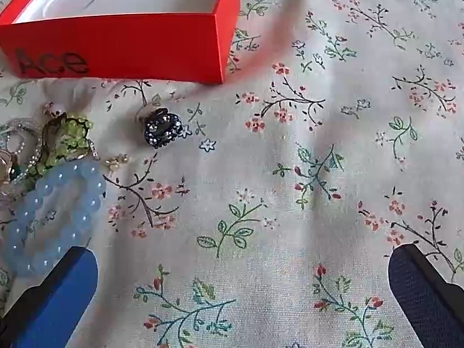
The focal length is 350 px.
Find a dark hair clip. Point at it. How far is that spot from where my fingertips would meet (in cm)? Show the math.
Where the fingertips would meet: at (247, 245), depth ≈ 12.9 cm
Dark hair clip: at (163, 129), depth ≈ 20.1 cm
Ahead = object depth - fingertip depth = 20.1 - 12.9 = 7.2 cm
Right of the fingertips ≈ -4.9 cm
Down from the fingertips ≈ -4.8 cm
Total distance = sqrt(ahead^2 + right^2 + down^2) = sqrt(7.2^2 + (-4.9)^2 + (-4.8)^2) = 9.9 cm
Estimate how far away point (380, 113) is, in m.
0.22
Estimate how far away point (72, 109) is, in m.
0.22
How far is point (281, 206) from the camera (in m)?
0.19
